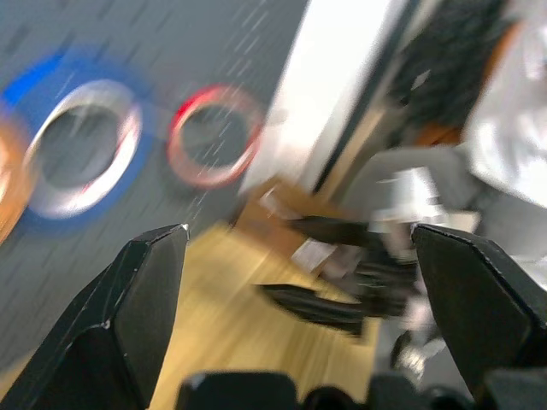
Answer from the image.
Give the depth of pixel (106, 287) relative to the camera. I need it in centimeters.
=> 6.8cm.
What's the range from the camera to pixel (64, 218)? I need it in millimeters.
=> 227mm.
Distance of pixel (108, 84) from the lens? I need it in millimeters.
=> 210mm.
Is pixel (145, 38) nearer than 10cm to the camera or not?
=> No.
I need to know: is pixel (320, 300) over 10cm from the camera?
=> Yes.
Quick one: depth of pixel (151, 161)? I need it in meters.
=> 0.290m.
